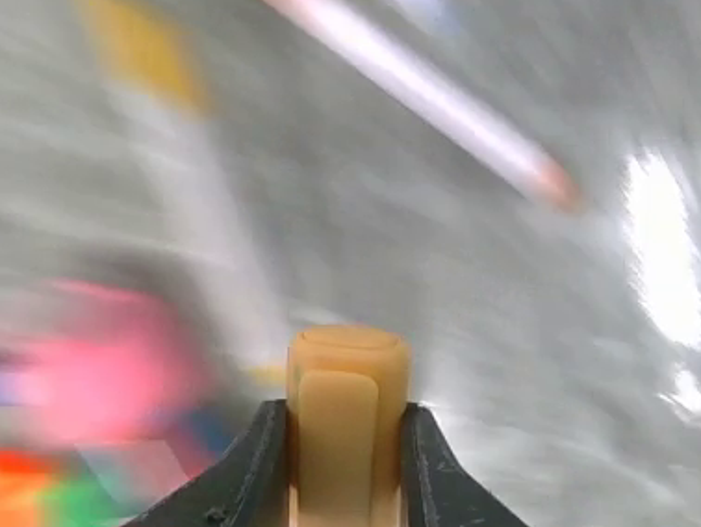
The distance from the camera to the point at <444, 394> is 9.1in.
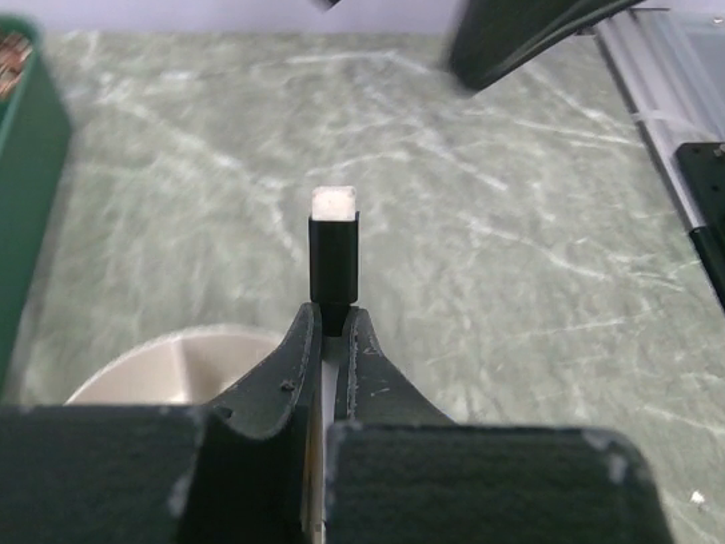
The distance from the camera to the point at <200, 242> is 14.6in.
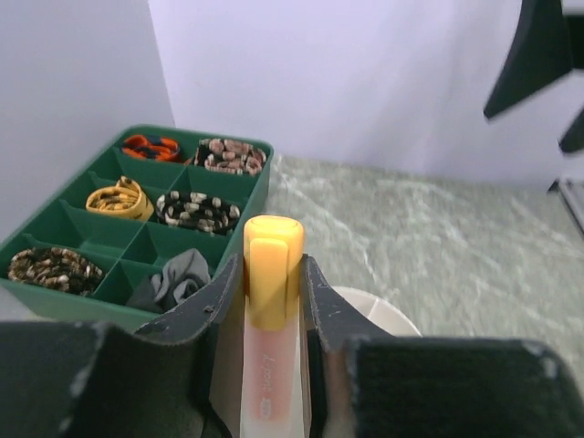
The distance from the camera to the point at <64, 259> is 15.0in.
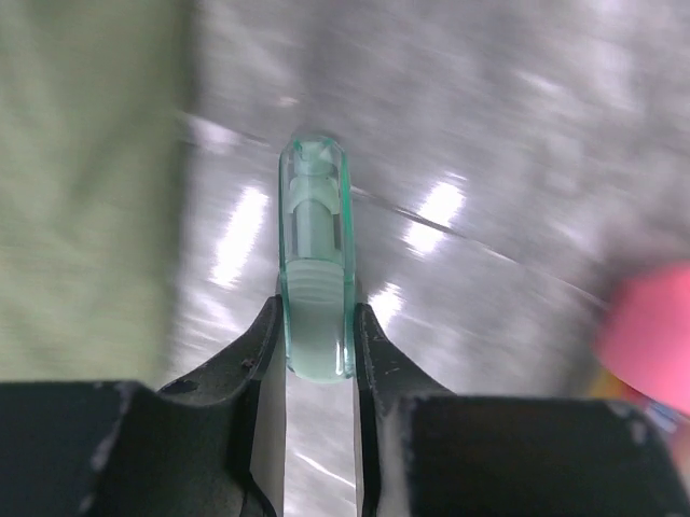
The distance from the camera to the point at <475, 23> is 4.7in.
